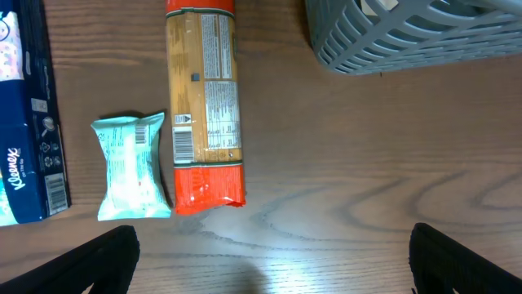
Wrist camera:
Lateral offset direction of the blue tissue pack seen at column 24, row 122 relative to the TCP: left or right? left
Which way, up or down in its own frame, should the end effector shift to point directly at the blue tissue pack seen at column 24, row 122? down
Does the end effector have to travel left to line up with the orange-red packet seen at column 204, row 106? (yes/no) Yes
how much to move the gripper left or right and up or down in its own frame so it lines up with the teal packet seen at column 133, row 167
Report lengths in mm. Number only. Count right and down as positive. -150, 84
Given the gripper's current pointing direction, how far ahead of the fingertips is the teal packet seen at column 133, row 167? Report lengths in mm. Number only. 194
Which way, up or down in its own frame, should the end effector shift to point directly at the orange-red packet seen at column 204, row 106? down
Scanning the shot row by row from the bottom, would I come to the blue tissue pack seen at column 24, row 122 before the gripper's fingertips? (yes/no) No
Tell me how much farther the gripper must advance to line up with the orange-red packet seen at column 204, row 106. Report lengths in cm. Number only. 22.9
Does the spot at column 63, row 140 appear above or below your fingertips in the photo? Above
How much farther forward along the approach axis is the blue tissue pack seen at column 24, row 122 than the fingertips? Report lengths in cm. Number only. 19.1
